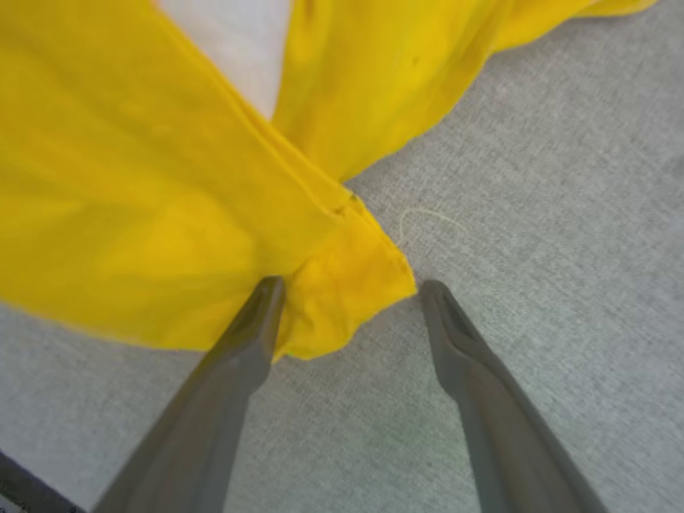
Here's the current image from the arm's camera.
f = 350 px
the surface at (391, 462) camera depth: 104 millimetres
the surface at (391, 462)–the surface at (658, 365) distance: 85 millimetres
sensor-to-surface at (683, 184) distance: 103 millimetres
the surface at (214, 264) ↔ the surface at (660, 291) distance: 130 millimetres
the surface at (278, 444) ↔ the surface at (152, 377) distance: 43 millimetres
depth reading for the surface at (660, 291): 102 millimetres
